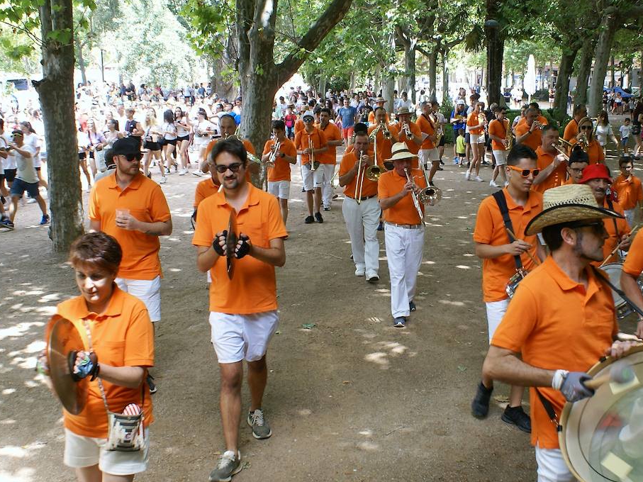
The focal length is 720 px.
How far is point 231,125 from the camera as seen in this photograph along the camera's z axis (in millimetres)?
10119

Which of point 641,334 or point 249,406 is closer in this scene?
point 641,334

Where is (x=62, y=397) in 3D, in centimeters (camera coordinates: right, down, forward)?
(-106, 64, 303)

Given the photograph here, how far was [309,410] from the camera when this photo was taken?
5873 millimetres

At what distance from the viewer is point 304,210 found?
49.9ft

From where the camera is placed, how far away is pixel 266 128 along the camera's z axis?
34.0ft

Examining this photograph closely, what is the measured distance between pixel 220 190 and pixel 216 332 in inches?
38.8

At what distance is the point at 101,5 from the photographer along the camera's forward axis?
5983 centimetres

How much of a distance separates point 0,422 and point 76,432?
2.71 m

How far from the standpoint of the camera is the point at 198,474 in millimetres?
4943

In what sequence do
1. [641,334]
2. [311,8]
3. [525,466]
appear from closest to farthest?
[641,334], [525,466], [311,8]

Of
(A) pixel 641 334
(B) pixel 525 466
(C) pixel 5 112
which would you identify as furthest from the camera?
(C) pixel 5 112

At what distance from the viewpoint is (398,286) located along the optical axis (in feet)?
25.1

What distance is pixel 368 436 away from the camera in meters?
5.40

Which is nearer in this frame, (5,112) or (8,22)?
(8,22)

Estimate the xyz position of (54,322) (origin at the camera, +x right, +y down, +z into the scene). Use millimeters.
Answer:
(-1100, 339, 3060)

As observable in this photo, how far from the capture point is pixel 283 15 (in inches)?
1314

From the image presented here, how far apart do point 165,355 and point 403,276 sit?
2.55 meters

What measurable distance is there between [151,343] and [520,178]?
3.02 m

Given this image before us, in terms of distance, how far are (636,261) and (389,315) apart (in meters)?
3.92

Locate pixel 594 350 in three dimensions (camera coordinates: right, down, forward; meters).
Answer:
(1.18, 0.47, 3.03)

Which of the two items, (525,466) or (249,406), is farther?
(249,406)

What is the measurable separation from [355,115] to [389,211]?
21.2 metres
